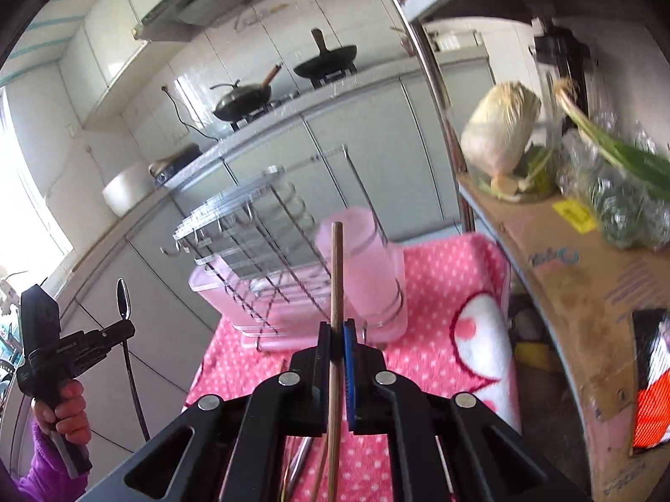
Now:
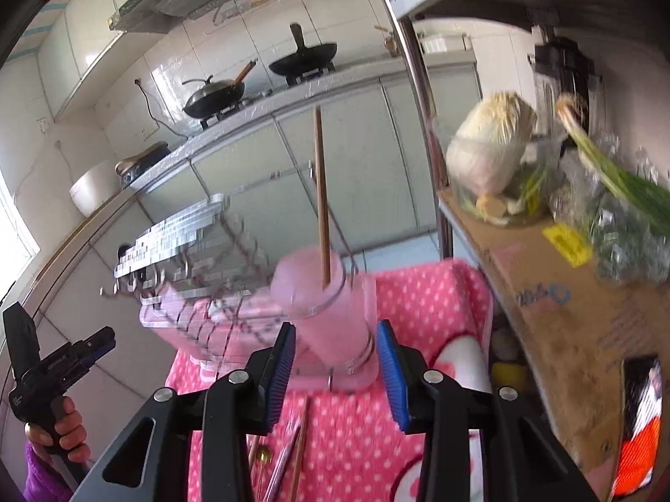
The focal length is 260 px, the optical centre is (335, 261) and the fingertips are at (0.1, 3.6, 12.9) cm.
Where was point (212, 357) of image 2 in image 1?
[256, 317]
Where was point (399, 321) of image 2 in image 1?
[425, 285]
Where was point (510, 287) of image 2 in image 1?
[523, 252]
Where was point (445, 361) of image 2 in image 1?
[467, 316]
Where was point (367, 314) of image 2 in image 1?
[396, 277]
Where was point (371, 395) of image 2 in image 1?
[401, 349]
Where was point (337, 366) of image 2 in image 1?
[369, 318]
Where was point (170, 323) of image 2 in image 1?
[220, 282]
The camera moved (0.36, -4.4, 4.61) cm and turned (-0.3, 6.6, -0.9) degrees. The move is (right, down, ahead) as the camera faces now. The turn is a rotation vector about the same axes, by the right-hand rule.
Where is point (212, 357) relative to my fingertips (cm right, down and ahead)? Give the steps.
Same point in image 1: (256, 317)
Lens distortion: too large to triangulate
Depth ~ 30.7 cm
Right of the camera ~ -16.6 cm
Down from the camera ~ 13.0 cm
From the fingertips = (right, down, depth) - fingertips = (-16.6, 13.0, 30.7) - (0.1, 3.6, 12.9) = (-16.7, 9.4, 17.8) cm
Is that point where the fingertips would close? no
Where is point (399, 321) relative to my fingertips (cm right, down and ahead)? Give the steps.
Same point in image 1: (425, 285)
Lens distortion: small
With the camera's turn undone = (425, 285) rotated by (0.3, -6.6, 0.9) degrees = (392, 284)
Disparity in y = 284 - 321 = -37 px
Pixels from centre = 284 - 261 = 23 px
Depth = (focal length * move down - pixels from centre * move ahead) / disparity = (260 * (-4.4) - 23 * 4.61) / (-37) = (-1144 - 106.03) / (-37) = -1250.03 / (-37) = 33.8 cm
Right of the camera ~ 8.6 cm
Down from the camera ~ 8.2 cm
From the fingertips = (right, down, depth) - fingertips = (8.6, 8.2, 33.8) - (0.1, 3.6, 12.9) = (8.5, 4.6, 20.9) cm
Is that point where the fingertips would close? no
